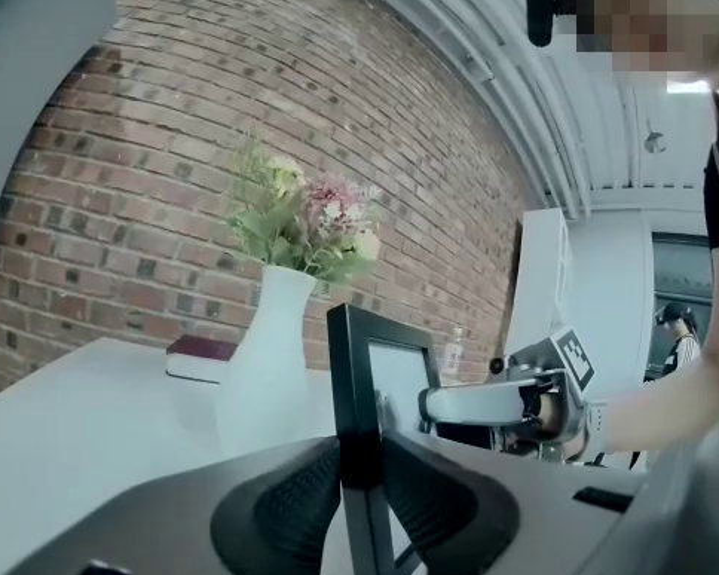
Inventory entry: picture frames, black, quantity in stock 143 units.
Give the depth of the surface at x=498, y=201 relative to the camera. [inches] Answer: about 49.8 inches
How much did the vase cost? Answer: The photo doesn't show what the vase cost, so I can't tell.
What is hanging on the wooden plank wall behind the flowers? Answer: The wall behind the flowers is brick, not wooden planks, and I don't see anything hanging on it there.
What's nearer the camera in this picture, the vase at x=269, y=355 or the book at x=201, y=358? Answer: the vase
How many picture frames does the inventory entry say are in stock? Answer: The entry lists 143 units in stock.
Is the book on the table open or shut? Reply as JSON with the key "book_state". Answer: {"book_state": "shut"}
